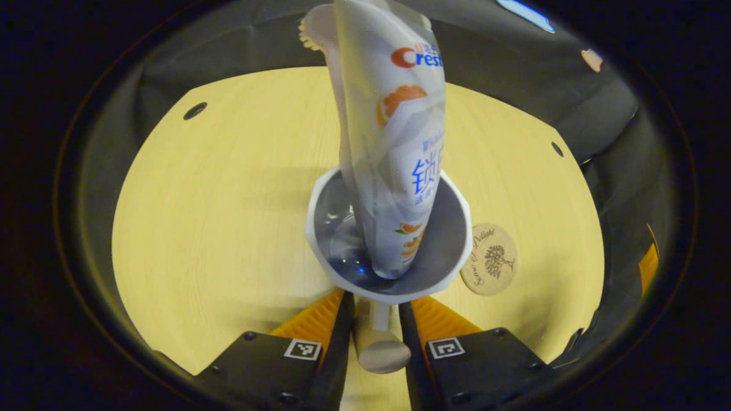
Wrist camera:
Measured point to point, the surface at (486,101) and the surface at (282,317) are 599 mm apart.
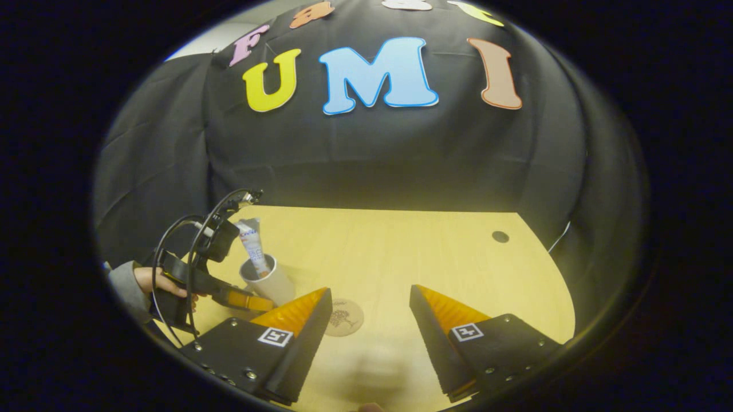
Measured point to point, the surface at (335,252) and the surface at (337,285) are 110 mm apart.
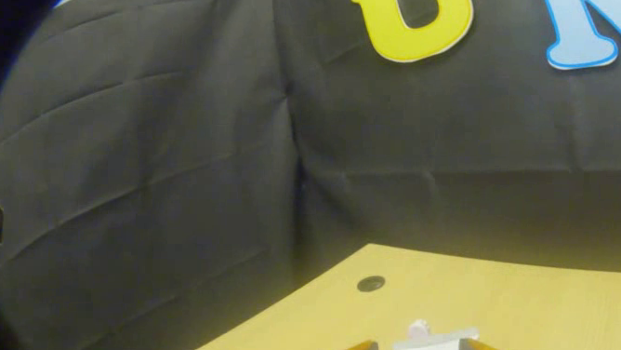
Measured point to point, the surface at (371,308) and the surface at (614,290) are 366 mm apart.
